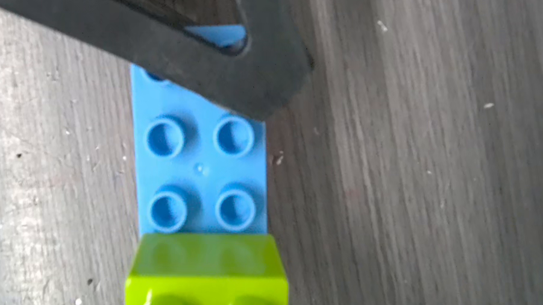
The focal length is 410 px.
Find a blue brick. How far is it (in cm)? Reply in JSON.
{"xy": [200, 150], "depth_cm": 9.9}
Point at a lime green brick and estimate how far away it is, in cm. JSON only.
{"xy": [205, 283], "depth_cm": 7.8}
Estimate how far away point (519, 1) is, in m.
0.134
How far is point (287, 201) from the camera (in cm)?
13.7
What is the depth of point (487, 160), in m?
0.134
